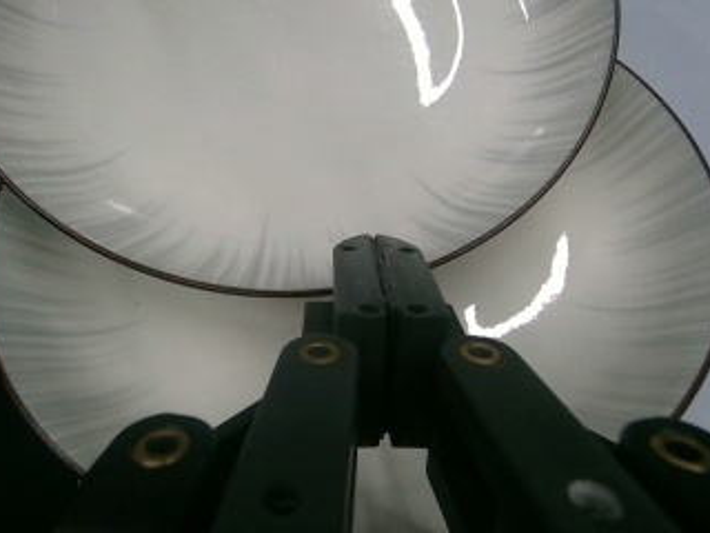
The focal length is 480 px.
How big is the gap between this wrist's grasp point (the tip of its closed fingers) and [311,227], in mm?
53

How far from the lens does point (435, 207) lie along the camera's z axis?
154 mm

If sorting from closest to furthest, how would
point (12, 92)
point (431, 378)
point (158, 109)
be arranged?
point (431, 378), point (12, 92), point (158, 109)

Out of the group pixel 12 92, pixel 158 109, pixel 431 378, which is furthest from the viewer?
pixel 158 109

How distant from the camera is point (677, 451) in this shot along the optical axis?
0.058m

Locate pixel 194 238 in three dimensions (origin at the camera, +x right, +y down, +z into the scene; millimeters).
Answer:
(-51, -9, 149)

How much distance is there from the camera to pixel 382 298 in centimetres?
8.3

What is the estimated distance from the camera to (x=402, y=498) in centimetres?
10.4

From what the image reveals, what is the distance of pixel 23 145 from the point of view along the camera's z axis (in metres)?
0.139

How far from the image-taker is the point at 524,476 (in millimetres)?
49

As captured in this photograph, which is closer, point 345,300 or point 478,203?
point 345,300

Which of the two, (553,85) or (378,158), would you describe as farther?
(378,158)

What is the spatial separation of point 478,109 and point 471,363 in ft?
0.401

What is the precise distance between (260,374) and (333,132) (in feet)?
0.304

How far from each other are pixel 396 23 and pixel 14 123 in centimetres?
13.6

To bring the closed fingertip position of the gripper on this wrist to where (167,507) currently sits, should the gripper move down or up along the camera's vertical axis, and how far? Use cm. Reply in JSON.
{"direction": "down", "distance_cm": 1.8}

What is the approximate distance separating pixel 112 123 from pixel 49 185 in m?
0.034

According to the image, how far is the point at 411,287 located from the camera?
0.084 metres

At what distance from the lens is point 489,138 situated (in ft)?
0.528

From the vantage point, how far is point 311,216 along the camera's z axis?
161 mm

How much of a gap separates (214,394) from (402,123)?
113 mm

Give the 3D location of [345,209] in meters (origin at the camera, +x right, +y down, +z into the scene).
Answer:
(-0.004, -0.019, 0.163)

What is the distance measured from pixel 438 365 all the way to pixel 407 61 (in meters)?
0.144

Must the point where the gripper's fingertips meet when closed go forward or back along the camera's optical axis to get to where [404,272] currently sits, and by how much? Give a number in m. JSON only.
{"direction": "back", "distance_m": 0.023}

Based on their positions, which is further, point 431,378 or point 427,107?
point 427,107

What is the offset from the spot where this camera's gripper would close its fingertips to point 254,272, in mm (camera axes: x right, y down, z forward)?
(-34, -5, 30)

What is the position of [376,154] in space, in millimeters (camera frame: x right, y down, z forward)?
(7, -40, 171)
